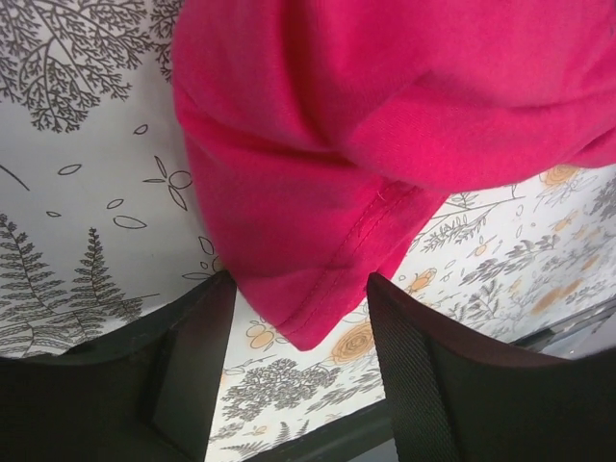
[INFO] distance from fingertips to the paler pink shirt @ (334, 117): 4 inches
